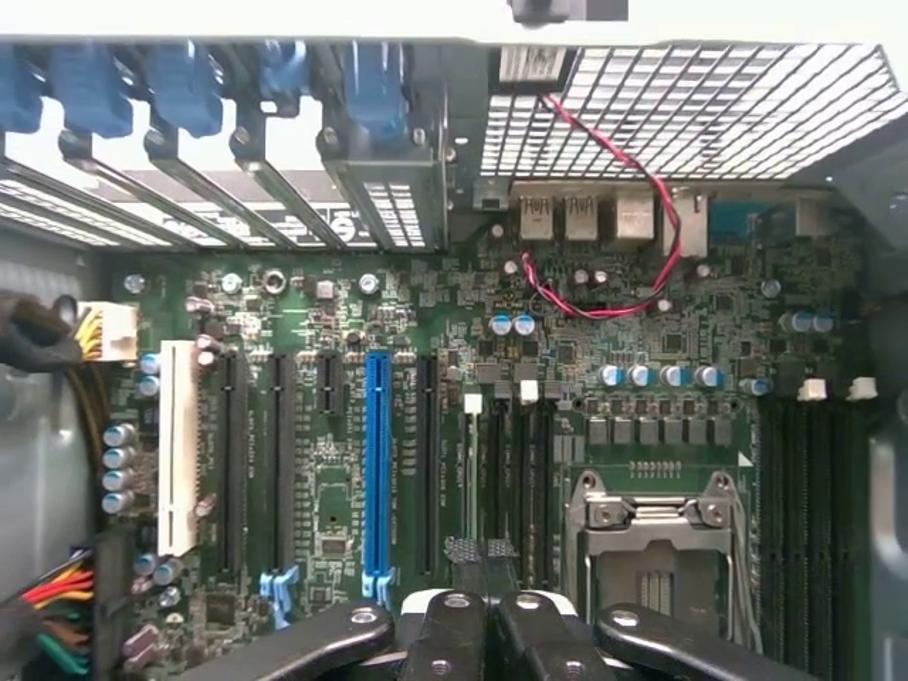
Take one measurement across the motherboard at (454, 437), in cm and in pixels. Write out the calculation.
Actual span ~ 28.1 cm
Endpoints: (107, 449), (774, 426)
Span in pixels = sqrt((774 - 107)**2 + (449 - 426)**2) = 667 px
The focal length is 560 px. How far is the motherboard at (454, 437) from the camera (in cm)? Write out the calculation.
Distance from the camera = focal length * actual span / span in pixels = 560 * 28.1 / 667 = 23.6 cm
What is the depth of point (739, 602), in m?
0.23
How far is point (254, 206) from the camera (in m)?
0.17
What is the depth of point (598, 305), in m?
0.24
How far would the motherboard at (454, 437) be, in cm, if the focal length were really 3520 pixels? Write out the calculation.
Distance from the camera = focal length * actual span / span in pixels = 3520 * 28.1 / 667 = 148.3 cm
